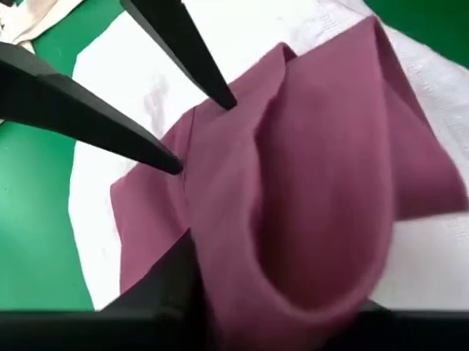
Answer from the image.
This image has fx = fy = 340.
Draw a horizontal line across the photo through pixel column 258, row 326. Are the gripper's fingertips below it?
No.
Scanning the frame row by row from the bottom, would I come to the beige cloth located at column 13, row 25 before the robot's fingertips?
No.
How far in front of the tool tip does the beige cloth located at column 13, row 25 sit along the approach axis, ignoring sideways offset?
Depth-wise, along the approach, the beige cloth located at column 13, row 25 lies in front of the fingers by 0.353 m.
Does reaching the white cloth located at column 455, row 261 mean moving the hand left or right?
To center on the white cloth located at column 455, row 261, the arm must translate right.
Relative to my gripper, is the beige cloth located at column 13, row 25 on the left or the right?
Horizontally, the beige cloth located at column 13, row 25 is offset from the gripper to the left.
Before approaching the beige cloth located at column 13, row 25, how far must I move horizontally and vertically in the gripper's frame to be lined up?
In the tool frame, pointing the fingers straight at the beige cloth located at column 13, row 25 calls for a shift of 0.229 m to the left and 0.097 m up.
